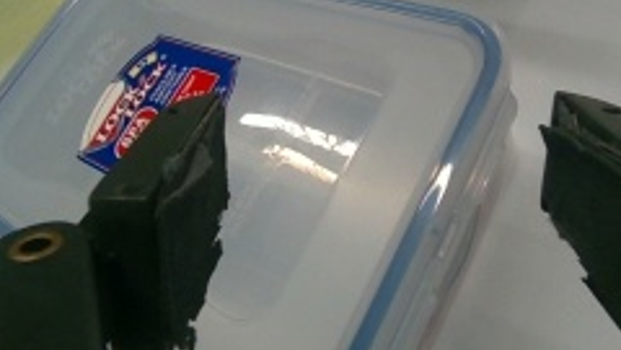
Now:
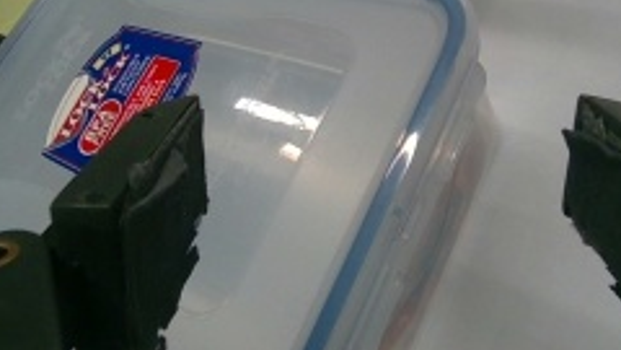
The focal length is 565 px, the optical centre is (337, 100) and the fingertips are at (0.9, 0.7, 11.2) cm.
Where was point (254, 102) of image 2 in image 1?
[295, 119]
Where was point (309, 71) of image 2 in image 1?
[349, 92]
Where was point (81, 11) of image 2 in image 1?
[114, 17]
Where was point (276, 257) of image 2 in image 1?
[316, 271]
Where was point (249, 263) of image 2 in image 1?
[290, 274]
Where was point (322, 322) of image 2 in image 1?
[362, 333]
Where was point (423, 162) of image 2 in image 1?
[459, 185]
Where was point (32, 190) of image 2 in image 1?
[67, 193]
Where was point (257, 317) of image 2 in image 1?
[297, 326]
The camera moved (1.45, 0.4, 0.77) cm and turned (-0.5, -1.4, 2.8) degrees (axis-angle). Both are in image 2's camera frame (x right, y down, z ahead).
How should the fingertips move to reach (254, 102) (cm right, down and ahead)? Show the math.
Same point in image 1: (295, 119)
Lens distortion: small
Corrected for the turn = (295, 119) rotated by (0.5, 1.4, -2.8) degrees = (310, 116)
Parallax in x = 310 − 254 = 56 px
Pixels from centre = 310 − 337 = -27 px
Depth = (focal length × move right − pixels from centre × move ahead) ÷ parallax = (565 × 1.45 − (-27) × 0.77) ÷ 56 = (819.25 − (-20.79)) ÷ 56 = 840.04 ÷ 56 = 15.0 cm
Right of the camera = (x − centre x) × depth ÷ focal length = (254 − 337) × 15.0 ÷ 565 = -2.2 cm
Down from the camera = (y − centre y) × depth ÷ focal length = (102 − 100) × 15.0 ÷ 565 = 0.1 cm
Offset = (right, down, depth) − fingertips = (-2.2, 0.1, 15.0) − (0.9, 0.7, 11.2) = (-3.1, -0.6, 3.8) cm
Between the fingers? no
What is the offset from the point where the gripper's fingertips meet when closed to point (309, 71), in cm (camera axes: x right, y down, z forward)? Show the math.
Same point in image 1: (349, 92)
Lens distortion: small
Corrected for the turn = (349, 92) rotated by (0.5, 1.4, -2.8) degrees = (362, 86)
Parallax in x = 362 − 309 = 53 px
Pixels from centre = 362 − 337 = 25 px
Depth = (focal length × move right − pixels from centre × move ahead) ÷ parallax = (565 × 1.45 − 25 × 0.77) ÷ 53 = (819.25 − 19.25) ÷ 53 = 800 ÷ 53 = 15.1 cm
Right of the camera = (x − centre x) × depth ÷ focal length = (309 − 337) × 15.1 ÷ 565 = -0.7 cm
Down from the camera = (y − centre y) × depth ÷ focal length = (71 − 100) × 15.1 ÷ 565 = -0.8 cm
Offset = (right, down, depth) − fingertips = (-0.7, -0.8, 15.1) − (0.9, 0.7, 11.2) = (-1.6, -1.5, 3.9) cm
Between the fingers? no
